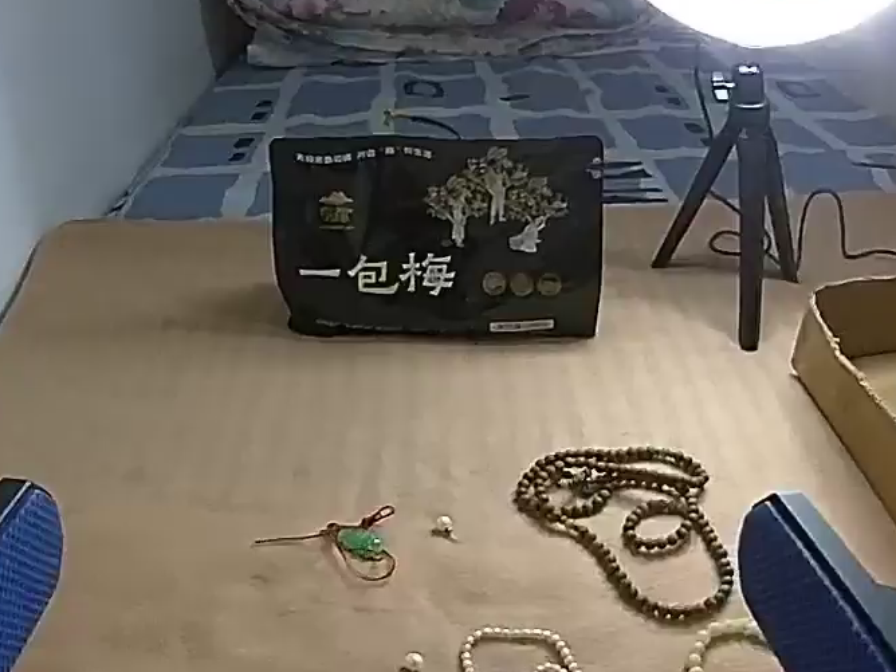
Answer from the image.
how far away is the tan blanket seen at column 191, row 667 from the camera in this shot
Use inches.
14.2 inches or so.
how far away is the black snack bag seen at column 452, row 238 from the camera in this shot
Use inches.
23.0 inches or so.
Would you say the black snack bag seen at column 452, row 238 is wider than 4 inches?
Yes.
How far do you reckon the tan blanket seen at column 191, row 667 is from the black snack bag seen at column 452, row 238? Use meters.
About 0.340 meters.
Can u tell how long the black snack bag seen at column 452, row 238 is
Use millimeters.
Probably 235 millimeters.
